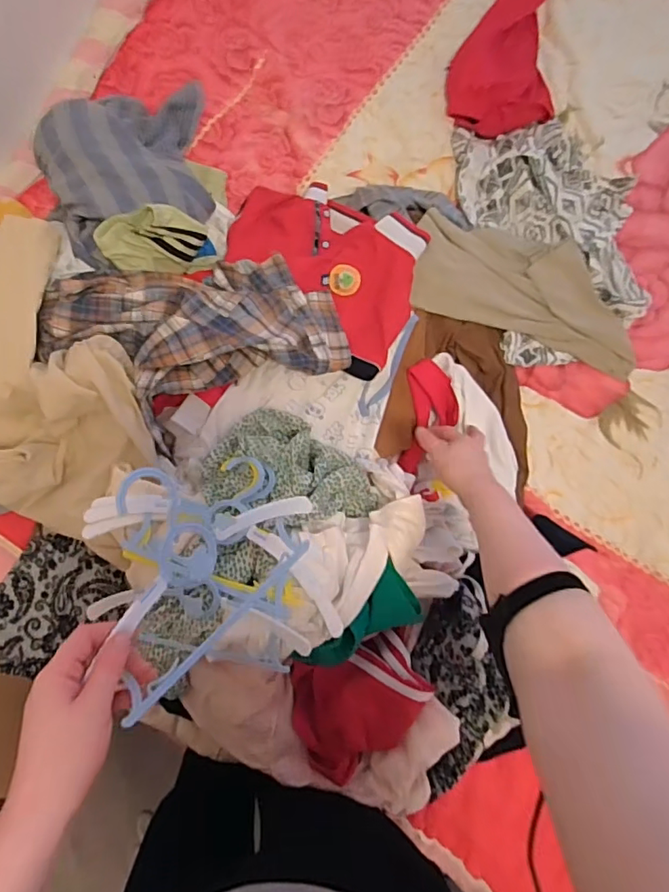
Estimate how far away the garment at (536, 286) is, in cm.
84.4
